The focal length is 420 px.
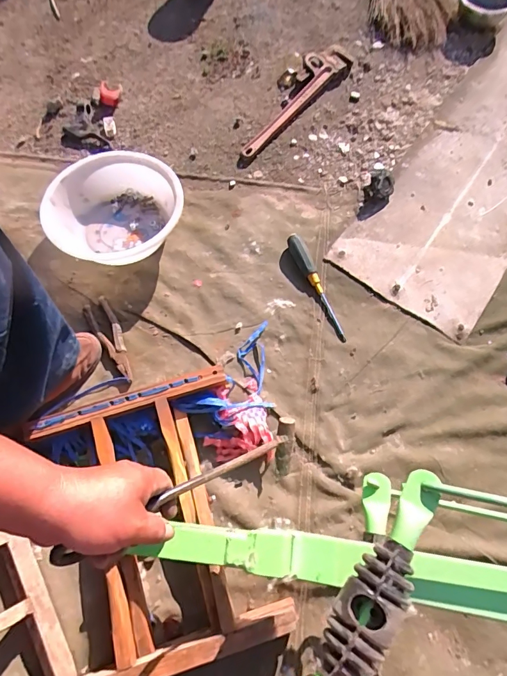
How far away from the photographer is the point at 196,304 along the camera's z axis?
0.797m

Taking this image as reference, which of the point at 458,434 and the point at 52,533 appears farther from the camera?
the point at 458,434

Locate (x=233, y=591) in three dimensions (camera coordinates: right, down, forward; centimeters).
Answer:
(-2.8, 37.0, 61.3)

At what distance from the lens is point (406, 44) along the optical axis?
37.48 inches

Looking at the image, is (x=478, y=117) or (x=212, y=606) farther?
(x=478, y=117)

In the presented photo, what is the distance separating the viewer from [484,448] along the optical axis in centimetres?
67.9

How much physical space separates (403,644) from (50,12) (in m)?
1.722

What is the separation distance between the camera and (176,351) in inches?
30.09

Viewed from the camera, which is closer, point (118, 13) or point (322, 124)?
point (322, 124)

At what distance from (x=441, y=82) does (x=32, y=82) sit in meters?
1.022

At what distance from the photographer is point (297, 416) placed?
0.704 meters

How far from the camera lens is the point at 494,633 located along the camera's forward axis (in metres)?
0.583

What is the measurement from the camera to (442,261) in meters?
0.787

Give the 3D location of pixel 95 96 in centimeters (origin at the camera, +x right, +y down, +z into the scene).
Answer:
(-39.4, -60.1, 104.7)

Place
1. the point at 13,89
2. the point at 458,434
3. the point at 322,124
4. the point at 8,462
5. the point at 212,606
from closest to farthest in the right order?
the point at 8,462, the point at 212,606, the point at 458,434, the point at 322,124, the point at 13,89

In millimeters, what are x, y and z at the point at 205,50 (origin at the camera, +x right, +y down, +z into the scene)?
(-117, -694, 1015)

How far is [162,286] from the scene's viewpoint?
2.652 feet

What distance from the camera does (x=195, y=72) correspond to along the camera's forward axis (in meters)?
1.014

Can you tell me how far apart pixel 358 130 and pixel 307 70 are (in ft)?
0.592

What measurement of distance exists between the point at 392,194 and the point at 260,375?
454mm

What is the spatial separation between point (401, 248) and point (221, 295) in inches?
13.97

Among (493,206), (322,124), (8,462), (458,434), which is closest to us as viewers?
(8,462)

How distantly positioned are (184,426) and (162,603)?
25.2cm
